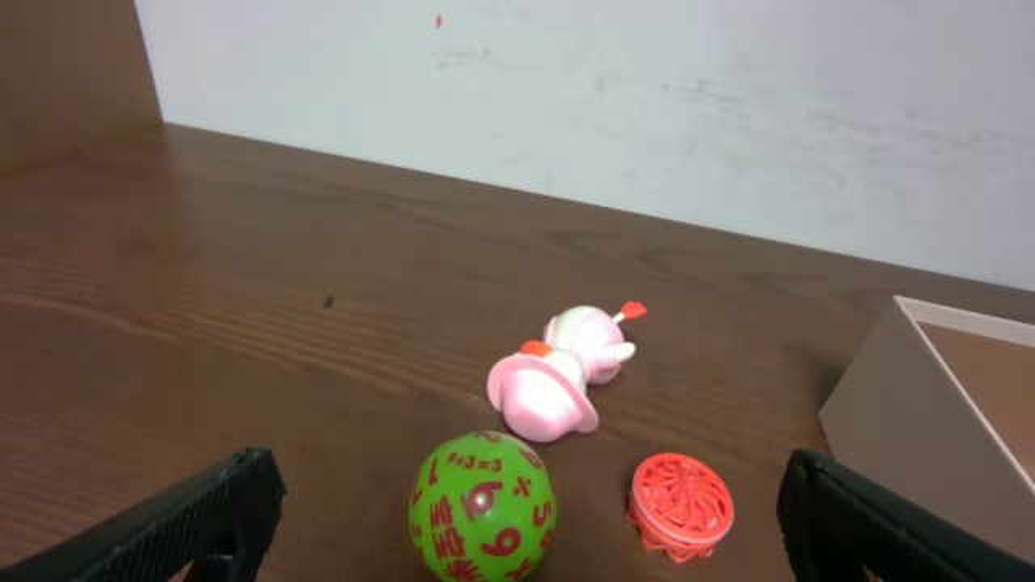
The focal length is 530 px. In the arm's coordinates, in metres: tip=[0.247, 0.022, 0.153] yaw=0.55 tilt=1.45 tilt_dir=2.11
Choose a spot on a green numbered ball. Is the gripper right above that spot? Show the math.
Green numbered ball: at (482, 501)
Spot straight below the gripper: below the image
Gap right in the image ~ 0.001 m
Gap up in the image ~ 0.066 m
Image right, in the arm's axes = (cos(yaw), sin(yaw)) = (cos(0.55), sin(0.55)) = (0.853, 0.523)
Image up, in the arm's axes = (-sin(yaw), cos(yaw)) = (-0.523, 0.853)
Move = gap right * image right + gap up * image up = 0.001 * (0.853, 0.523) + 0.066 * (-0.523, 0.853) = (-0.034, 0.057) m
Goal = tip + move = (0.247, 0.022) + (-0.034, 0.057) = (0.213, 0.079) m
Length of the move = sqrt((-0.034)**2 + 0.057**2) = 0.066 m
Lined up (within 0.02 m)? 0.066 >= 0.02, so no
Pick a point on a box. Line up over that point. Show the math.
Box: at (929, 409)
Spot straight below the gripper: below the image
Gap right in the image ~ 0.215 m
Gap up in the image ~ 0.124 m
Image right, in the arm's axes = (cos(yaw), sin(yaw)) = (cos(0.55), sin(0.55)) = (0.853, 0.523)
Image up, in the arm's axes = (-sin(yaw), cos(yaw)) = (-0.523, 0.853)
Move = gap right * image right + gap up * image up = 0.215 * (0.853, 0.523) + 0.124 * (-0.523, 0.853) = (0.119, 0.218) m
Goal = tip + move = (0.247, 0.022) + (0.119, 0.218) = (0.366, 0.240) m
Length of the move = sqrt(0.119**2 + 0.218**2) = 0.248 m
Lined up to begin with (within 0.02 m)? 0.248 >= 0.02, so no
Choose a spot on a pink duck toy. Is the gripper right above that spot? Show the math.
Pink duck toy: at (540, 377)
Spot straight below the gripper: below the image
Gap right in the image ~ 0.029 m
Gap up in the image ~ 0.160 m
Image right, in the arm's axes = (cos(yaw), sin(yaw)) = (cos(0.55), sin(0.55)) = (0.853, 0.523)
Image up, in the arm's axes = (-sin(yaw), cos(yaw)) = (-0.523, 0.853)
Move = gap right * image right + gap up * image up = 0.029 * (0.853, 0.523) + 0.160 * (-0.523, 0.853) = (-0.059, 0.152) m
Goal = tip + move = (0.247, 0.022) + (-0.059, 0.152) = (0.188, 0.174) m
Length of the move = sqrt((-0.059)**2 + 0.152**2) = 0.163 m
Lined up (within 0.02 m)? 0.163 >= 0.02, so no
